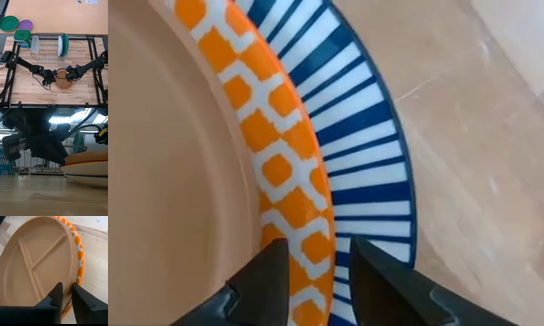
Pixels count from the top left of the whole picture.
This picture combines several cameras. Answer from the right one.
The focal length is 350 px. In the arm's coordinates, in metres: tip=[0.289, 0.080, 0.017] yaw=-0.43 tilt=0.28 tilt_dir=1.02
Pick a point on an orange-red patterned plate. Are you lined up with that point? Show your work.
Orange-red patterned plate: at (289, 184)
Going straight down, the gripper lands at: (321, 249)
Gap right in the picture: about -0.010 m
Gap up in the picture: about 0.022 m
Picture right, in the arm's axes = (cos(yaw), sin(yaw)) = (cos(-0.43), sin(-0.43)) = (0.909, -0.417)
Picture up, in the arm's axes = (-sin(yaw), cos(yaw)) = (0.417, 0.909)
Move = gap right * picture right + gap up * picture up = -0.010 * (0.909, -0.417) + 0.022 * (0.417, 0.909) = (0.000, 0.024) m
New position = tip + move = (0.289, 0.080) + (0.000, 0.024) = (0.289, 0.104) m
Length of the move = sqrt(0.000^2 + 0.024^2) = 0.024 m
Lined up (within 0.02 m)? 0.024 >= 0.02, so no
